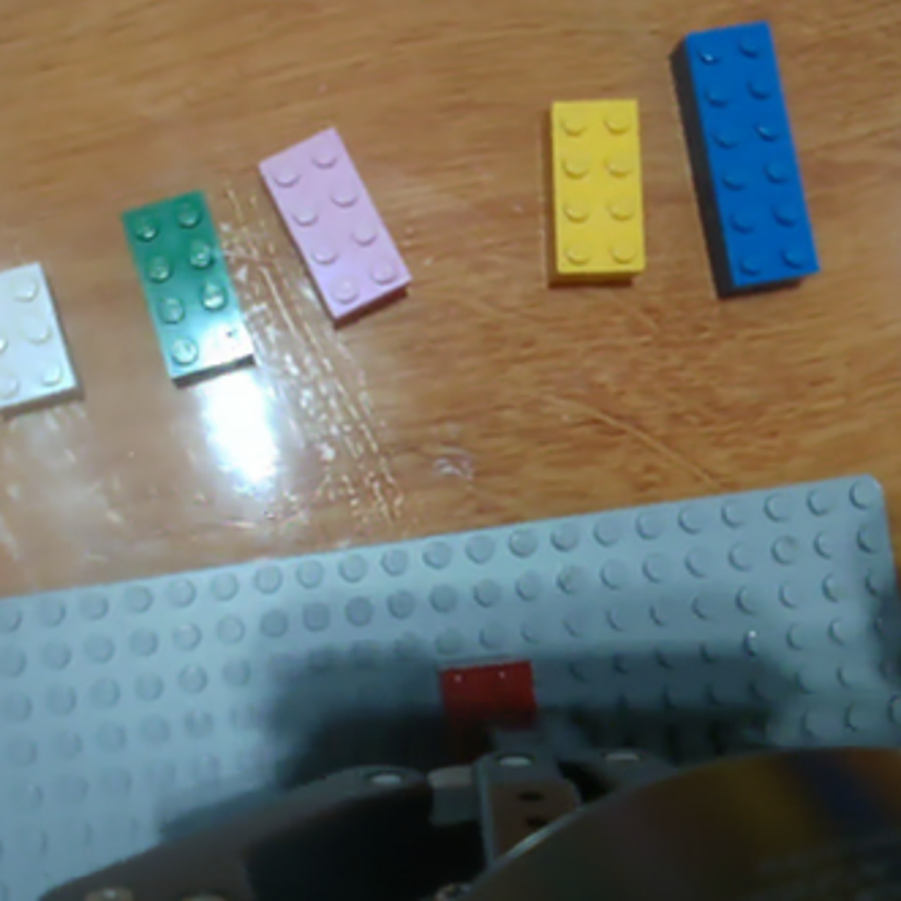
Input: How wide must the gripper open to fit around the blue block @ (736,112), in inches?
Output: 0.7 in
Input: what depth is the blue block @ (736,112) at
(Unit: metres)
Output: 0.230 m
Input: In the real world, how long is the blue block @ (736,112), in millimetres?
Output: 49 mm
